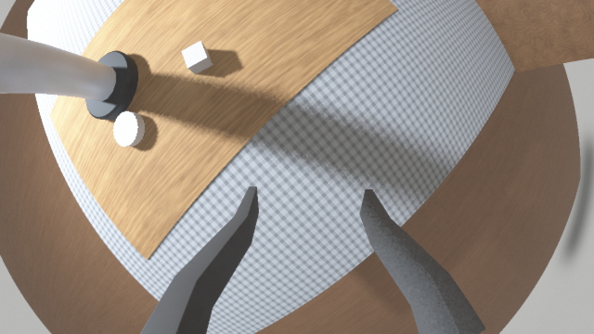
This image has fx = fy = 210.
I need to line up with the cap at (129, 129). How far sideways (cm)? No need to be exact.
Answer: left: 20cm
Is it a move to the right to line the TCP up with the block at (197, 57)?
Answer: no
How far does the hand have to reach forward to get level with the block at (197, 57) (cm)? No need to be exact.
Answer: 11cm
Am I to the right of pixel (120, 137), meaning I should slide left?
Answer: yes
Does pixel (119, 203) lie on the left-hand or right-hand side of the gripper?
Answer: left
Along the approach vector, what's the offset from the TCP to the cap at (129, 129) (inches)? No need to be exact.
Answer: 3in
